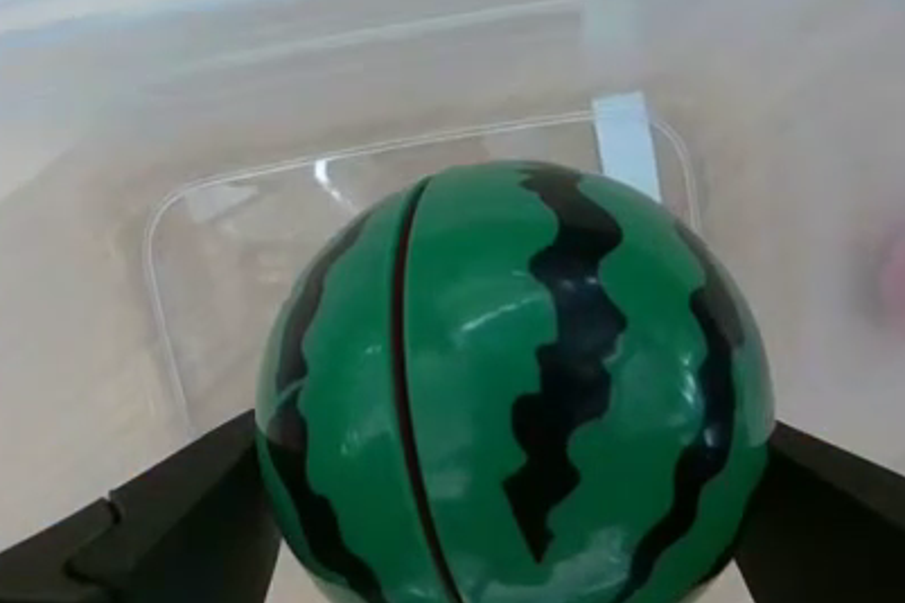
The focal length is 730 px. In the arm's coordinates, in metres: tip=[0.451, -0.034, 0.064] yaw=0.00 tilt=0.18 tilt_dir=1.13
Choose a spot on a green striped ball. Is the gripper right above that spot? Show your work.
Green striped ball: pixel (515, 423)
Going straight down, the gripper lands at: (509, 444)
Gap right in the image ≈ -0.005 m
Gap up in the image ≈ 0.015 m
Image right, in the arm's axes = (cos(yaw), sin(yaw)) = (cos(0.00), sin(0.00)) = (1.000, 0.000)
Image up, in the arm's axes = (-sin(yaw), cos(yaw)) = (0.000, 1.000)
Move = gap right × image right + gap up × image up = -0.005 × (1.000, 0.000) + 0.015 × (0.000, 1.000) = (-0.005, 0.015) m
Target = tip + move = (0.451, -0.034) + (-0.005, 0.015) = (0.446, -0.019) m
Distance to move = √((-0.005)² + 0.015²) = 0.016 m
Lined up (within 0.02 m)? 0.016 < 0.02, so yes
